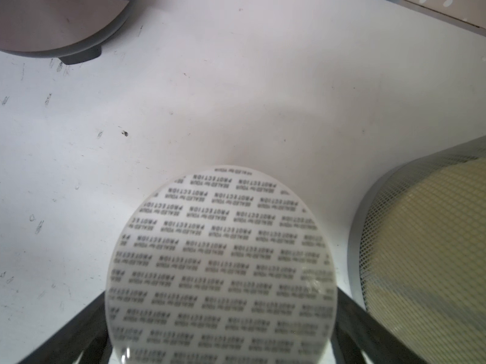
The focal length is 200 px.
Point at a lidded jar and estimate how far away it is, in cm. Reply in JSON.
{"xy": [221, 267], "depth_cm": 7.0}
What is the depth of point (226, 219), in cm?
7.5
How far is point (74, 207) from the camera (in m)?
0.191
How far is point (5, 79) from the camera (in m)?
0.206
